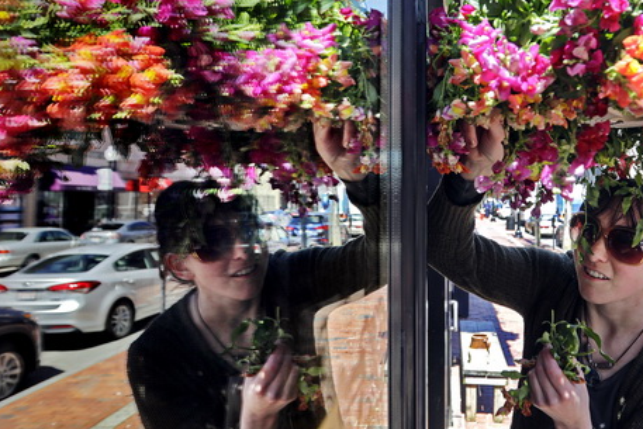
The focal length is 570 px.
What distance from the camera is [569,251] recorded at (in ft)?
7.01

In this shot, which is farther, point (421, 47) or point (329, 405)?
point (421, 47)

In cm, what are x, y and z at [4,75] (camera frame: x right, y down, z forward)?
(-21, -9, 42)

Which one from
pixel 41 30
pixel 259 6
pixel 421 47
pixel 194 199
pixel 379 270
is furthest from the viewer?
pixel 421 47

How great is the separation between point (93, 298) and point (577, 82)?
133 cm

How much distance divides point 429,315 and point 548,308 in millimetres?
1652

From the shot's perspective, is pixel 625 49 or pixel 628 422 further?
pixel 628 422

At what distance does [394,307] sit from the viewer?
5.34ft

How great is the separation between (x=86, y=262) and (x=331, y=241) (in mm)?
770

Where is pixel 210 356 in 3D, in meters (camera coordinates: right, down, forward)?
(-0.12, 0.16, 0.69)

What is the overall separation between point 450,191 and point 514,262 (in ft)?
1.26

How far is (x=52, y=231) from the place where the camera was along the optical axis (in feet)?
1.48

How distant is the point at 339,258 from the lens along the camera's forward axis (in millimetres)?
1264

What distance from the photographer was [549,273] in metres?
2.10

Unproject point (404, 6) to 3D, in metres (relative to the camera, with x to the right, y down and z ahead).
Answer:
(0.25, -0.62, 1.65)

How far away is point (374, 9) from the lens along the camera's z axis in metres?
1.40

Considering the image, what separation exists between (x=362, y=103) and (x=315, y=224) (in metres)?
0.37

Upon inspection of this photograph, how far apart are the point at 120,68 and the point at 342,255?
0.84 metres

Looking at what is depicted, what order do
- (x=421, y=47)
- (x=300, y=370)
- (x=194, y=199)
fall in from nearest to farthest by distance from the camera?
1. (x=194, y=199)
2. (x=300, y=370)
3. (x=421, y=47)

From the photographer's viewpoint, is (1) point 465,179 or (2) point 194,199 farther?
(1) point 465,179

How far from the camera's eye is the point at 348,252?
4.33ft

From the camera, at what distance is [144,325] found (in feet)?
1.88

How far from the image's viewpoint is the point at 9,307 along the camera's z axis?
414 millimetres
